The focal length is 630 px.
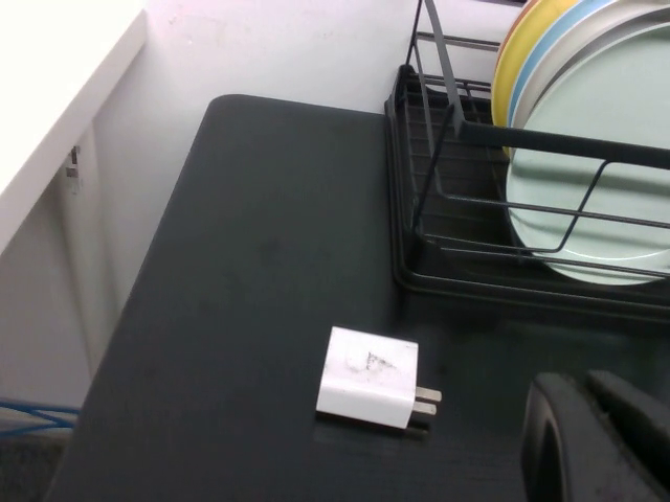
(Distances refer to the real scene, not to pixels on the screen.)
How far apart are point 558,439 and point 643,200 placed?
421mm

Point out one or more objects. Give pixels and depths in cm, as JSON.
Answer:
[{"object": "white plug adapter", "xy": [369, 378], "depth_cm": 35.7}]

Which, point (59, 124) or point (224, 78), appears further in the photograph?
point (224, 78)

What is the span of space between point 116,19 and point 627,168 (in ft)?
1.689

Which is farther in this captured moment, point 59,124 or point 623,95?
point 59,124

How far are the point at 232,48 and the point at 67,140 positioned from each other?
0.236m

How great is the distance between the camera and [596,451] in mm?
83

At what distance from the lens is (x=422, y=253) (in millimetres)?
458

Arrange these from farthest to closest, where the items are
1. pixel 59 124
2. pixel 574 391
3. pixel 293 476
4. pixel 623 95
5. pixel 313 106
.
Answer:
pixel 313 106
pixel 59 124
pixel 623 95
pixel 293 476
pixel 574 391

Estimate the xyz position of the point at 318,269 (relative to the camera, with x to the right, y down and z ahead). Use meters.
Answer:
(-0.009, 0.007, 0.468)

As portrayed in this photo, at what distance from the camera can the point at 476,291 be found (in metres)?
0.463

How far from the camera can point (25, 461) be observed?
1.131 metres

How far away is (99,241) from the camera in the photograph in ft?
2.595

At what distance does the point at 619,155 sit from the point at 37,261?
28.26 inches

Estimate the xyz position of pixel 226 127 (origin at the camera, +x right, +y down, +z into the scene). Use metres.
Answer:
(-0.102, -0.130, 0.618)

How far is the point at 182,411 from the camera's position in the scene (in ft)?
1.165

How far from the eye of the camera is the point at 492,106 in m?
0.537

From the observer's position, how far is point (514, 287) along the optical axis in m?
0.463
